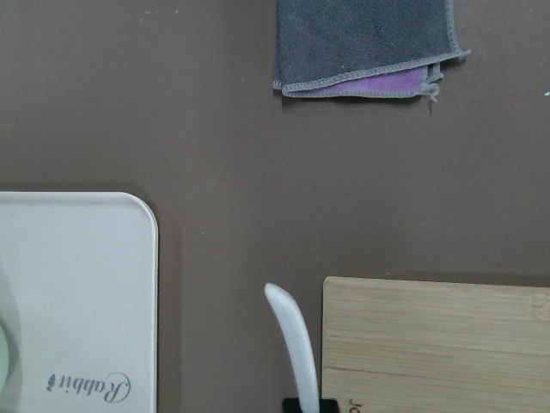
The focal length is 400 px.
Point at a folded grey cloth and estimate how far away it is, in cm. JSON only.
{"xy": [360, 42], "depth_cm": 29.4}
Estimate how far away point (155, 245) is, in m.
0.336
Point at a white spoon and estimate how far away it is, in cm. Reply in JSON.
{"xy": [292, 343], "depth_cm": 18.6}
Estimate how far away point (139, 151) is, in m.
0.345
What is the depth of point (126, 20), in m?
0.349
